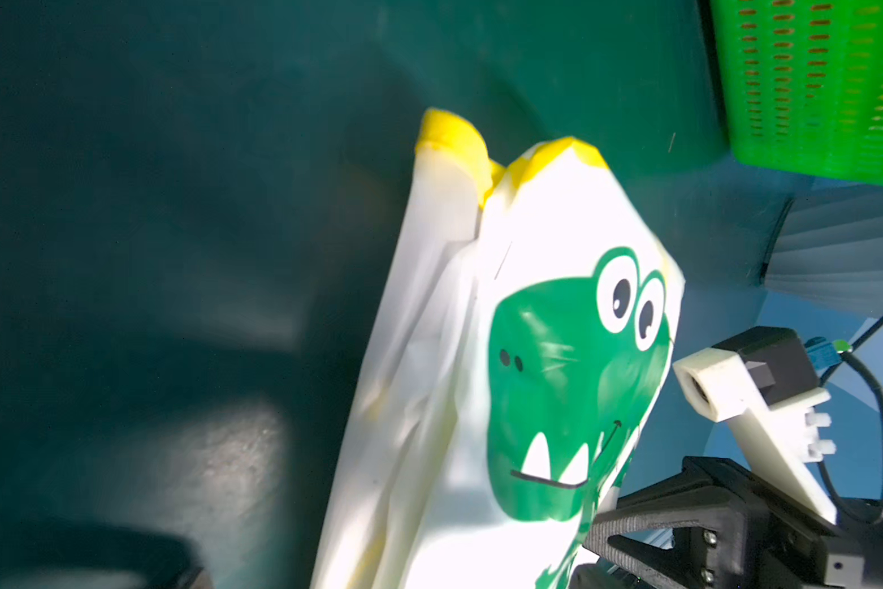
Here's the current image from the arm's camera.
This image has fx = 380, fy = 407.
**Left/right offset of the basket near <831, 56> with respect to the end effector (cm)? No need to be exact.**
right by 18 cm

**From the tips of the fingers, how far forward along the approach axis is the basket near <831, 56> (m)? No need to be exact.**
0.12 m

